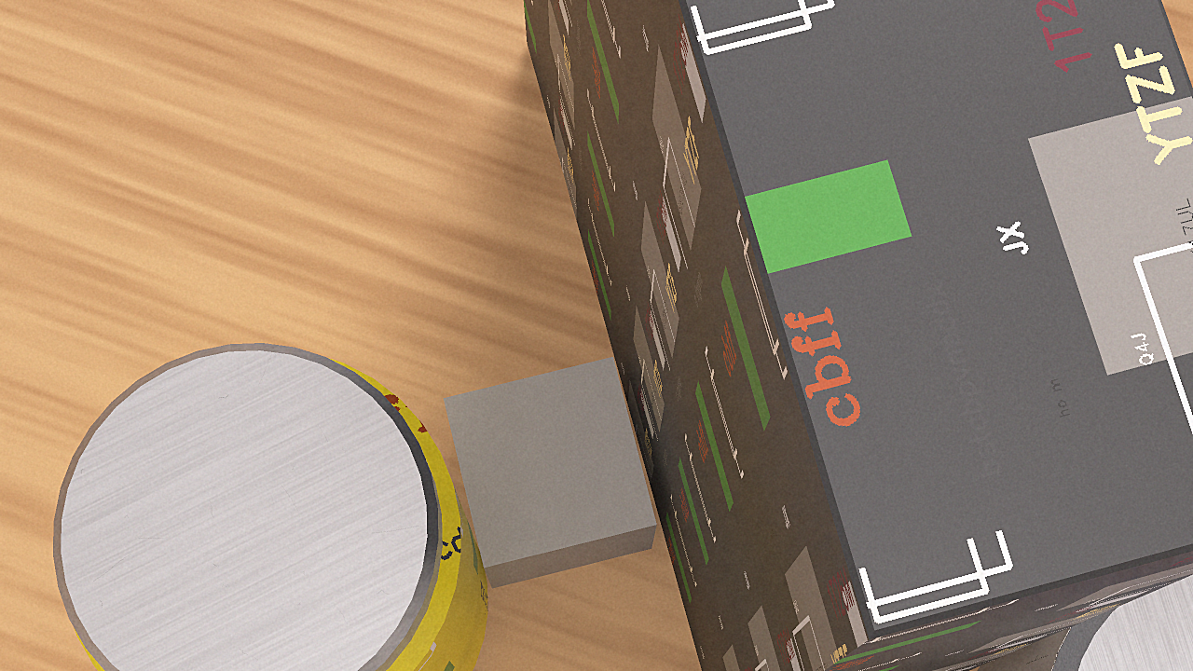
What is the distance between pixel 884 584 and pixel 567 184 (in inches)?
12.32

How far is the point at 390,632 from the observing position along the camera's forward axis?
38.5cm

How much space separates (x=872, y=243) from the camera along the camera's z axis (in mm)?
252

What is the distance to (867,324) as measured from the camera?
25.0 cm

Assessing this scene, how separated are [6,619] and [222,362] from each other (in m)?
0.161

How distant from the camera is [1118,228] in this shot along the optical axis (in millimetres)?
253

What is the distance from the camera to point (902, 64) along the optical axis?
0.257 meters

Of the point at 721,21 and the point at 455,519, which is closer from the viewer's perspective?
the point at 721,21

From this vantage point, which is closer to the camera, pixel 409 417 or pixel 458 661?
pixel 409 417

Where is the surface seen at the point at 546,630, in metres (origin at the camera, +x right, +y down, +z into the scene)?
(-0.013, 0.075, 0.521)

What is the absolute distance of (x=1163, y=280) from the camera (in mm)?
251

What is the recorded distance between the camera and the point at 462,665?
48.3cm

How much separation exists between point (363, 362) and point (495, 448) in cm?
6.4

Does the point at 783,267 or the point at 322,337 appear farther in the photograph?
the point at 322,337

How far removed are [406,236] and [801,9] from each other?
0.296 metres

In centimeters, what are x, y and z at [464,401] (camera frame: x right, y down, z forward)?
(-3.2, 1.6, 49.2)

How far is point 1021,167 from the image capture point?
254mm
